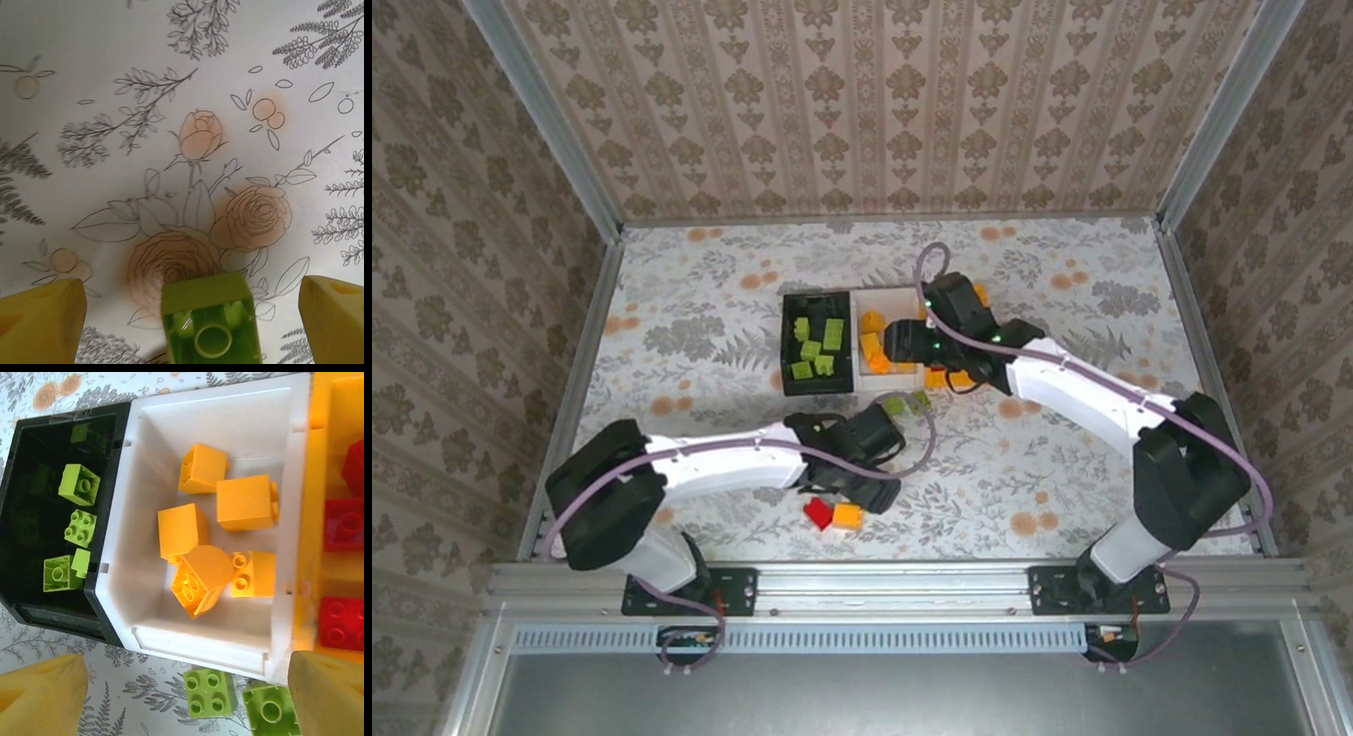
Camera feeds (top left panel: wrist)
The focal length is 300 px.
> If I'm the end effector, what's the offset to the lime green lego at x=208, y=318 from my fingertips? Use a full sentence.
Reaching the lime green lego at x=208, y=318 means the fingers travel 0.006 meters to the right, 0.015 meters down and 0.001 meters forward.
